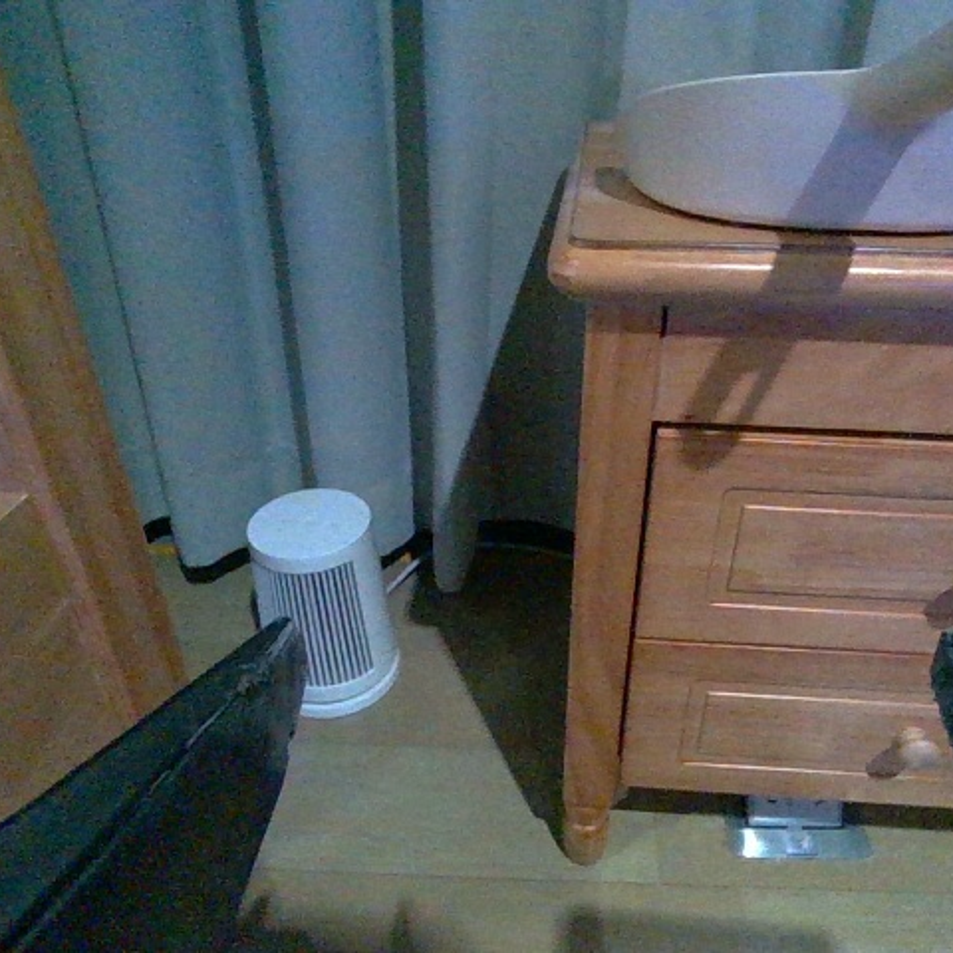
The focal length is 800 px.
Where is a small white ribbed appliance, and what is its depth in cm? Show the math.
Pixel: (324, 598)
Edges: (259, 616), (386, 589)
Size in pixels = sqrt((386 - 259)^2 + (616 - 589)^2) = 130 px
Real size: about 11.8 cm
Depth = focal length * real size / size in pixels = 800 * 11.8 / 130 = 72.6 cm
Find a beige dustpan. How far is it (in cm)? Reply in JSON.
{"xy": [846, 145], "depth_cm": 34.9}
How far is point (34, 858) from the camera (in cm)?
6.4
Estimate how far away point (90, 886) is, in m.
0.062
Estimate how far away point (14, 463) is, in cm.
35.9
